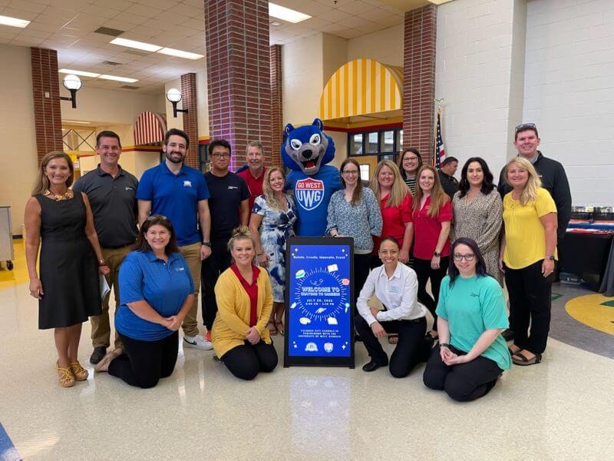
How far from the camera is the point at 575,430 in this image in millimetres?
2342

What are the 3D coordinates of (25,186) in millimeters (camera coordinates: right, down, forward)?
(-6893, -1081, 10891)

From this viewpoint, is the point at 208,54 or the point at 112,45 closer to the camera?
the point at 208,54

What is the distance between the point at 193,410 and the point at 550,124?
6.76 metres

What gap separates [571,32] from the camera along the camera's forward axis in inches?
259

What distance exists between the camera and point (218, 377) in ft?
9.89

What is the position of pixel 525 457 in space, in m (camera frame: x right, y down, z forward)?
(1.04, 1.08, 2.11)

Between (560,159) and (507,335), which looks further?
(560,159)

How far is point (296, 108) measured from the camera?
35.3 feet

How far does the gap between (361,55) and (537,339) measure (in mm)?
8682

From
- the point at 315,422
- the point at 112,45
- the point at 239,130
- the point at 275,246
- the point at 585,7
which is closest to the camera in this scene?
the point at 315,422

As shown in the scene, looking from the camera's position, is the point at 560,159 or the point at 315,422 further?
the point at 560,159

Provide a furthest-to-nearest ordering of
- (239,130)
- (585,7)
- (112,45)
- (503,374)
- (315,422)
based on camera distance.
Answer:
1. (112,45)
2. (585,7)
3. (239,130)
4. (503,374)
5. (315,422)

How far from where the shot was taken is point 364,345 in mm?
3545

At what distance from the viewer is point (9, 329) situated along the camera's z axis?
13.4 ft

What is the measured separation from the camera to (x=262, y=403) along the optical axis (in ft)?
8.65

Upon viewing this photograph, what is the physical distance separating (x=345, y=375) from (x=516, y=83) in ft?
19.4

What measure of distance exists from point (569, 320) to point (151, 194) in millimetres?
3923

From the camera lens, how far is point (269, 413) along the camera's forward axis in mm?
2521

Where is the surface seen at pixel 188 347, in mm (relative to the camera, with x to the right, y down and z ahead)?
(-954, 941, 3574)

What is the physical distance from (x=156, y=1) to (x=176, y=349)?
7.28 meters

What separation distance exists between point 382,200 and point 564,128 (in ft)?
15.4

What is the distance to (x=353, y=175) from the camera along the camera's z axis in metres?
3.41
